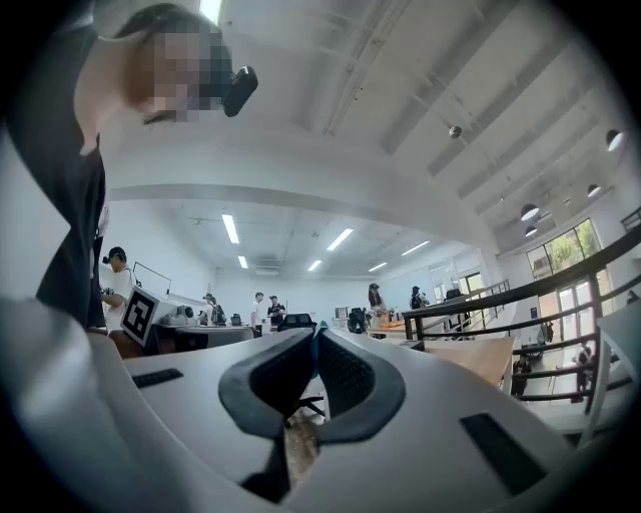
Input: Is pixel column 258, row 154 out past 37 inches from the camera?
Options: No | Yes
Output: Yes
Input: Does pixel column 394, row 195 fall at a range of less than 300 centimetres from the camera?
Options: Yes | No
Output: Yes
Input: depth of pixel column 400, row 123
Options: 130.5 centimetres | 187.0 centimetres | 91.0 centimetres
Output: 187.0 centimetres
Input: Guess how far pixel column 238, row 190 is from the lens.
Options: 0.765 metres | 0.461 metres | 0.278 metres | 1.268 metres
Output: 1.268 metres
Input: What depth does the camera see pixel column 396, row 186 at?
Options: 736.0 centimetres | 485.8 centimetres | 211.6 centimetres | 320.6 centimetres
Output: 211.6 centimetres
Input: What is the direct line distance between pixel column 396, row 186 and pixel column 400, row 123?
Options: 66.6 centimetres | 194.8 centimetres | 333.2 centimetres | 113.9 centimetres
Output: 113.9 centimetres
